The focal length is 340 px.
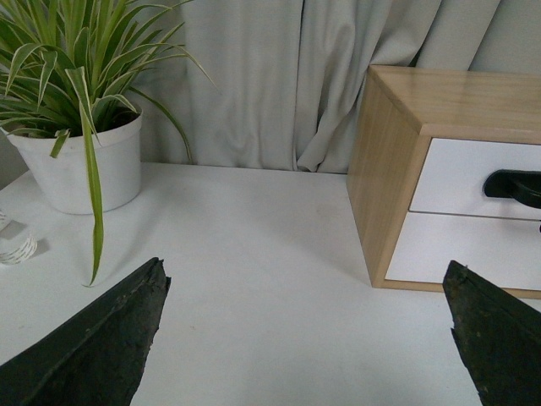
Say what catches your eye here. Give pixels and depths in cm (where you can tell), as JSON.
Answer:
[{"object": "cabinet", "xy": [380, 169], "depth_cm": 40.7}, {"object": "white pot", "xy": [80, 165]}]

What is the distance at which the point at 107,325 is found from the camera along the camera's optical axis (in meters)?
0.070

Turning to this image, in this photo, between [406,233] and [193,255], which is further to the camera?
[193,255]

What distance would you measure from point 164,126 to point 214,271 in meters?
0.326

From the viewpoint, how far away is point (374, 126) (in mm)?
457

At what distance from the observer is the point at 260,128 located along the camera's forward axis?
23.96 inches

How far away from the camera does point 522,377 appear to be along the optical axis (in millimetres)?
72

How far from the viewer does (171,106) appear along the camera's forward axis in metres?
0.598

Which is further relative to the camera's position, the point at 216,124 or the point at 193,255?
the point at 216,124

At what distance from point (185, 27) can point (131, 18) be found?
0.356 feet

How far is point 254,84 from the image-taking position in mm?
559

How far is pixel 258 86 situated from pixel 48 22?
0.294m

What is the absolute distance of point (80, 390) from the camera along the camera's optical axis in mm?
63

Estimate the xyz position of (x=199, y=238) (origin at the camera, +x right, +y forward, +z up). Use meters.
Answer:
(-0.099, 0.475, -0.043)

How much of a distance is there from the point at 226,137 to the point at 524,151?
0.452 meters

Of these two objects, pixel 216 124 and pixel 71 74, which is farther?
pixel 216 124

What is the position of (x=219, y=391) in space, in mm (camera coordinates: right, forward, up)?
(-46, 300, -164)

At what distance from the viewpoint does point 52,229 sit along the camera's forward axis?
18.47 inches
